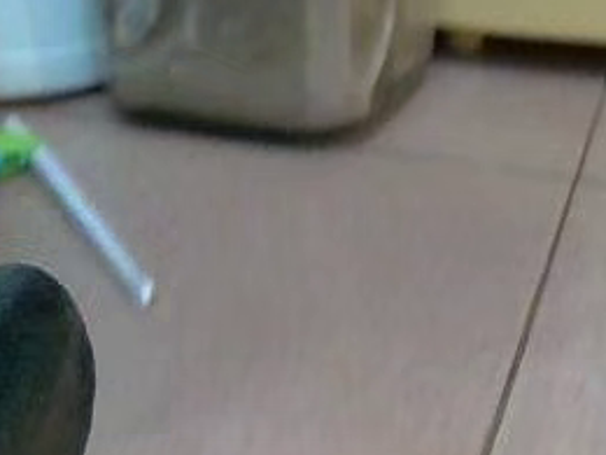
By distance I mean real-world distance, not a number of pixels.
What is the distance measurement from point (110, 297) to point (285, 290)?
0.050 meters

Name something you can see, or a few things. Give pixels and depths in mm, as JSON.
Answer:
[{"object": "tiled counter", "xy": [320, 346], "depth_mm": 245}]

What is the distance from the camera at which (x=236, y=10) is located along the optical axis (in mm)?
339

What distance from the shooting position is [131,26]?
1.177 ft

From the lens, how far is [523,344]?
24.4 centimetres

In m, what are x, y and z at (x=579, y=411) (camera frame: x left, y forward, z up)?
(-0.065, 0.218, -0.044)

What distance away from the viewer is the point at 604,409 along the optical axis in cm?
21.8

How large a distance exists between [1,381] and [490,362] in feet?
0.572

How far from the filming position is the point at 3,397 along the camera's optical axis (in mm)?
78

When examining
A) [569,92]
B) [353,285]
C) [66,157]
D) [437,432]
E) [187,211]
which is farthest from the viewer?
[569,92]

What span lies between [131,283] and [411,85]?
187mm

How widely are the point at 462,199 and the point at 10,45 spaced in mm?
200

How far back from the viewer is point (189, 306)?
10.34 inches

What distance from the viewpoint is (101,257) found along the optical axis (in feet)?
0.940

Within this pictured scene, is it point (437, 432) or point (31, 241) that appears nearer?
point (437, 432)

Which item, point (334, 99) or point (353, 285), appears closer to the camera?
point (353, 285)

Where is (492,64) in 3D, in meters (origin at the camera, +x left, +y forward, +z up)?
(-0.086, 0.432, 0.073)

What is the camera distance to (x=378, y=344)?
245 mm
